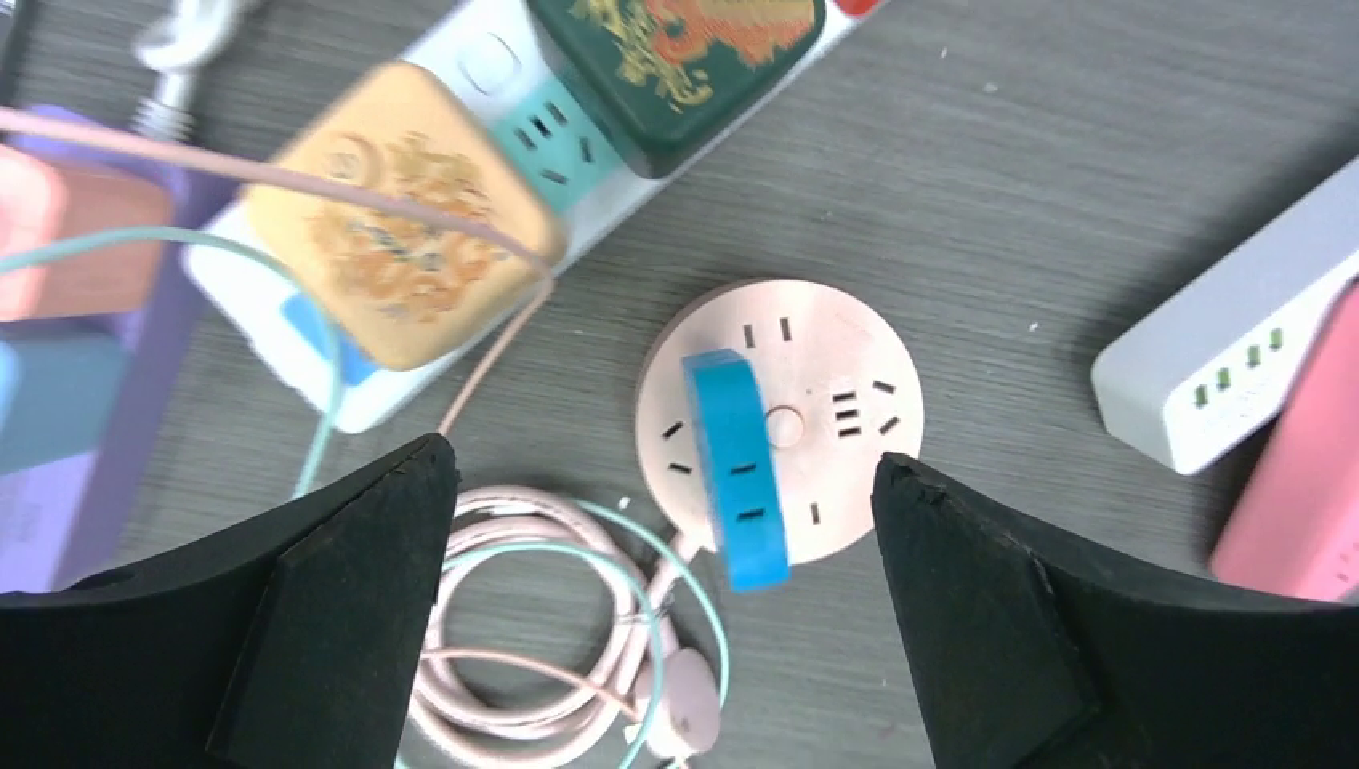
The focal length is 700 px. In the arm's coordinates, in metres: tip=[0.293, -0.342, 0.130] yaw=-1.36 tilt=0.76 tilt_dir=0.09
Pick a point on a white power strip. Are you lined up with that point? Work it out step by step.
White power strip: pixel (1191, 377)
Where the gripper would land if lowered vertically: (640, 412)
Error right in the image: about 0.182 m
Error up in the image: about 0.012 m
Image right, in the arm's axes = (cos(yaw), sin(yaw)) = (cos(-1.36), sin(-1.36)) = (0.209, -0.978)
Image up, in the arm's axes = (-sin(yaw), cos(yaw)) = (0.978, 0.209)
Move = error right * image right + error up * image up = 0.182 * (0.209, -0.978) + 0.012 * (0.978, 0.209) = (0.050, -0.175) m
Goal = tip + move = (0.293, -0.342) + (0.050, -0.175) = (0.343, -0.517) m
Distance to move = sqrt(0.050^2 + (-0.175)^2) = 0.182 m
Lined up (within 0.02 m)? 0.182 >= 0.02, so no
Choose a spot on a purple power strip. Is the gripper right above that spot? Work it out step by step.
Purple power strip: pixel (68, 500)
Where the gripper would land if lowered vertically: (640, 412)
Error right in the image: about -0.185 m
Error up in the image: about -0.026 m
Image right, in the arm's axes = (cos(yaw), sin(yaw)) = (cos(-1.36), sin(-1.36)) = (0.209, -0.978)
Image up, in the arm's axes = (-sin(yaw), cos(yaw)) = (0.978, 0.209)
Move = error right * image right + error up * image up = -0.185 * (0.209, -0.978) + (-0.026) * (0.978, 0.209) = (-0.064, 0.175) m
Goal = tip + move = (0.293, -0.342) + (-0.064, 0.175) = (0.229, -0.167) m
Distance to move = sqrt((-0.064)^2 + 0.175^2) = 0.186 m
Lined up (within 0.02 m)? 0.186 >= 0.02, so no
